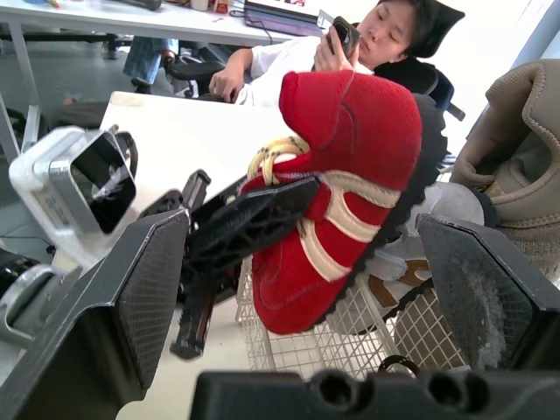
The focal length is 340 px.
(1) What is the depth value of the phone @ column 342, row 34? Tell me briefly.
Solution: Roughly 72.1 cm from the viewpoint.
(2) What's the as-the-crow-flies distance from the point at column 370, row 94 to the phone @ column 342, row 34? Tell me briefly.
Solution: Approximately 69.2 cm.
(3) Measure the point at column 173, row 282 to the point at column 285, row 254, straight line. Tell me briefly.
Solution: Close to 7.8 cm.
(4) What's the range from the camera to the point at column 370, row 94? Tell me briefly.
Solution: The point at column 370, row 94 sits about 12.1 cm away.
